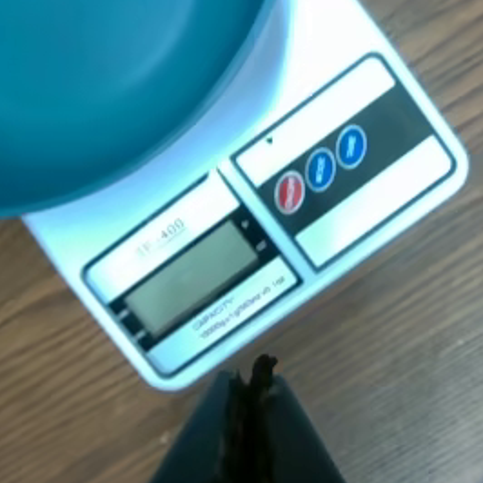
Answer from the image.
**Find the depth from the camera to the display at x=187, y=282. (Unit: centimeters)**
23 cm.

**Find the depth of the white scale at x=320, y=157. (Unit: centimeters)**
22 cm.

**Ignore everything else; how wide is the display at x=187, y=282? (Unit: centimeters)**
About 2 cm.

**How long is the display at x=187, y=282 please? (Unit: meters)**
Looks like 0.05 m.

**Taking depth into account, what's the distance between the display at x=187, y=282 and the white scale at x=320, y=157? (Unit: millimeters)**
Just about 70 mm.

